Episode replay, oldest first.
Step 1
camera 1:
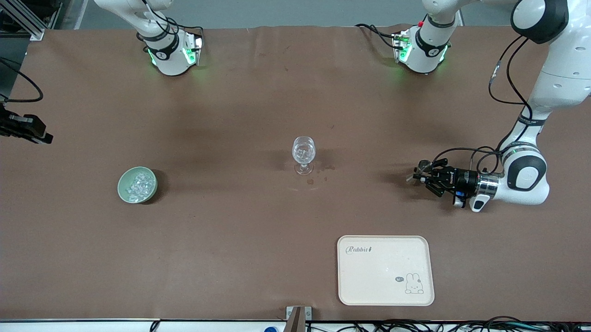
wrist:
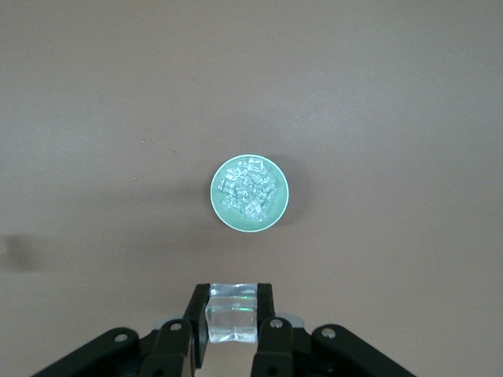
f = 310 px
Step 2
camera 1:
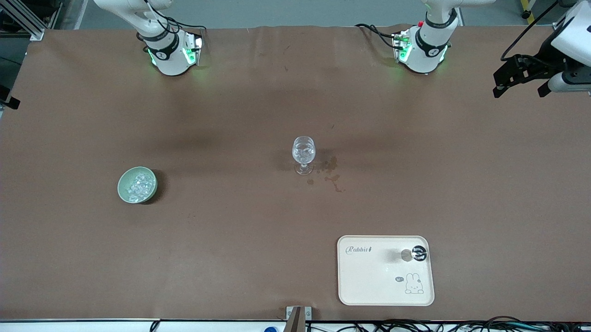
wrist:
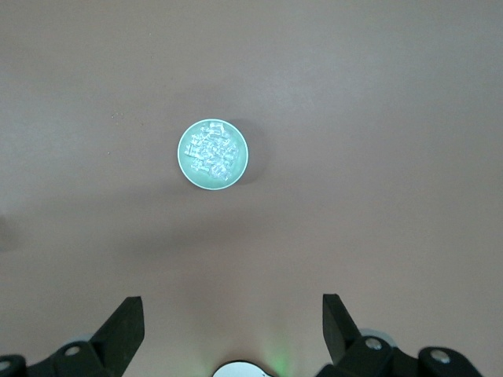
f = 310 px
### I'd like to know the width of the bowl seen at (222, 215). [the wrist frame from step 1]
13.6 cm

